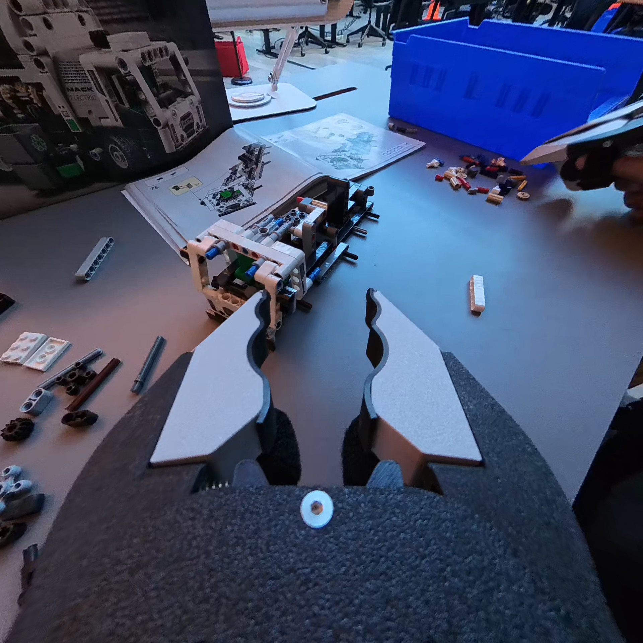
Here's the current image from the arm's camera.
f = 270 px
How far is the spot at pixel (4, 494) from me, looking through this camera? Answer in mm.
140 mm
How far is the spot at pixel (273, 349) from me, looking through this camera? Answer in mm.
199 mm
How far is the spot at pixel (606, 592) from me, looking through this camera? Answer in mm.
127 mm
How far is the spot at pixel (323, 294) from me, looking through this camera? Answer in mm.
232 mm
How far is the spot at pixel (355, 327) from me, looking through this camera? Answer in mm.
212 mm
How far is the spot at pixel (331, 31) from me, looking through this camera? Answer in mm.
4199 mm
